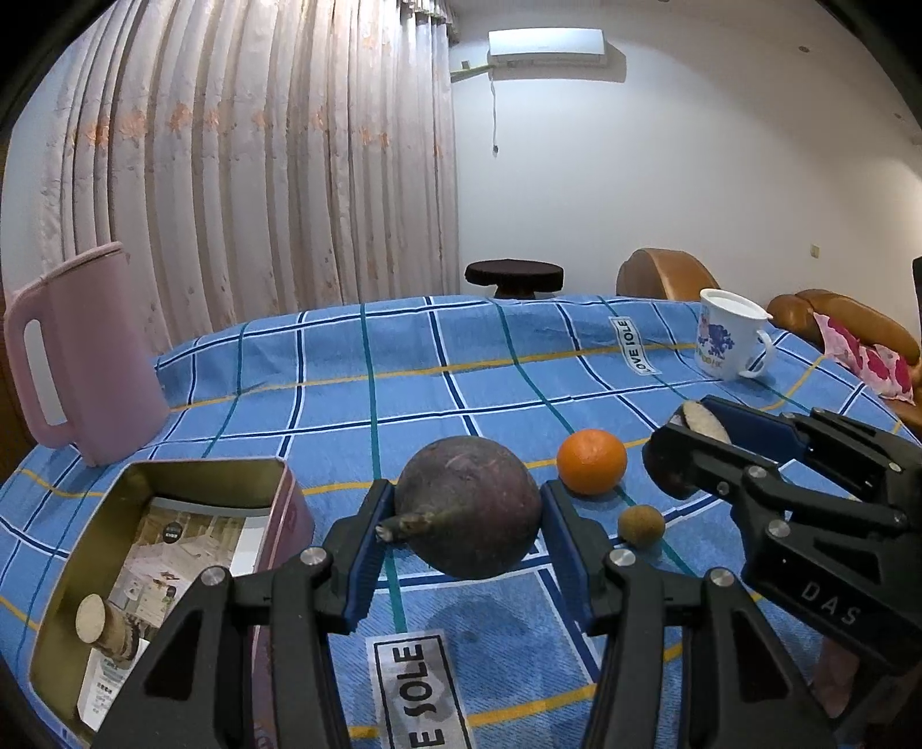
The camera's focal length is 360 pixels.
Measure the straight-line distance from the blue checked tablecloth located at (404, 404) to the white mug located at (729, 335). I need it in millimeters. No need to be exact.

381 millimeters

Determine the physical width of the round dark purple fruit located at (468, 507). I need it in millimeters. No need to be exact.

48 millimeters

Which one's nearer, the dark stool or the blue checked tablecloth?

The blue checked tablecloth

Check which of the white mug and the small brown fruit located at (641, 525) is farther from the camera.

The white mug

